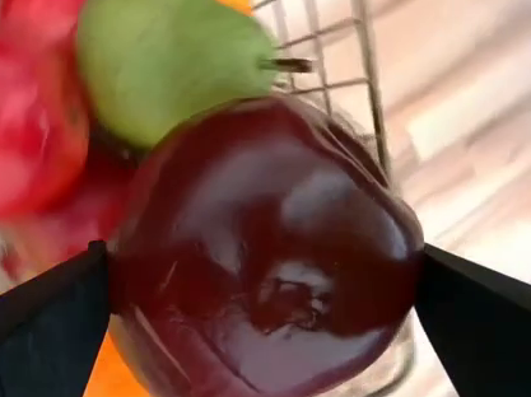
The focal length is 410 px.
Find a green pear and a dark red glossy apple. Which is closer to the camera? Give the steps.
Green pear: at (162, 50), depth ≈ 16.0 cm
Dark red glossy apple: at (261, 267), depth ≈ 8.0 cm
Comparison: 8.0 < 16.0
Closer: dark red glossy apple
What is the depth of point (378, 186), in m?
0.090
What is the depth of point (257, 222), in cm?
8.0
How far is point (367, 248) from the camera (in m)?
0.084
